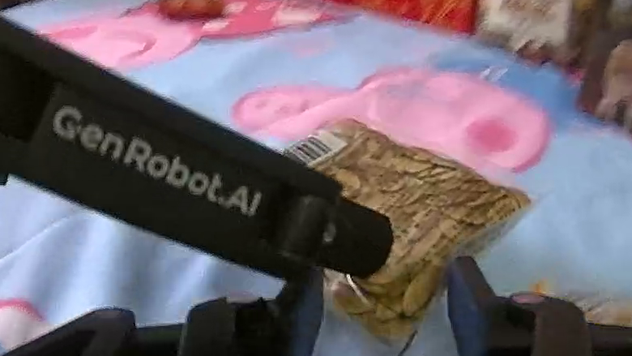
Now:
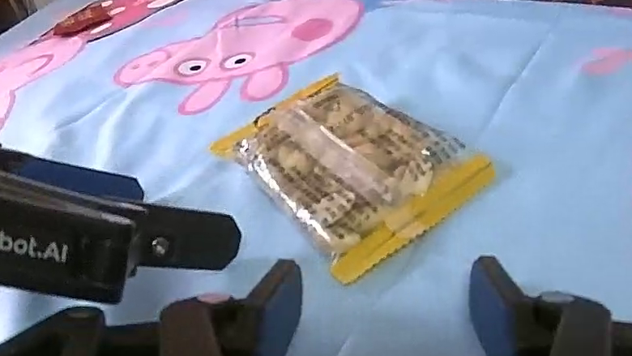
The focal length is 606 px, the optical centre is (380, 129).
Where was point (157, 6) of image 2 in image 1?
[286, 21]
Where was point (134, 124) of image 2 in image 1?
hidden
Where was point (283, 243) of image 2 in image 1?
out of view
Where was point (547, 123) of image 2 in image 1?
out of view
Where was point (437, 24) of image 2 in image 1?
out of view
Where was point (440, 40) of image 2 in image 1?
out of view
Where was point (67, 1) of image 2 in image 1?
out of view
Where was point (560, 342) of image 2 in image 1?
on the gripper
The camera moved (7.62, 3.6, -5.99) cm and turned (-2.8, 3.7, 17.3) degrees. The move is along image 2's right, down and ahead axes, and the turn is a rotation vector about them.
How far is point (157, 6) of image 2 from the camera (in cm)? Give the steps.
Same point in image 1: (286, 21)
Lens distortion: too large to triangulate
Depth ~ 53.4 cm
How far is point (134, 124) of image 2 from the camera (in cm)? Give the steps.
Same point in image 1: hidden, so can't triangulate
Depth ~ 30.7 cm
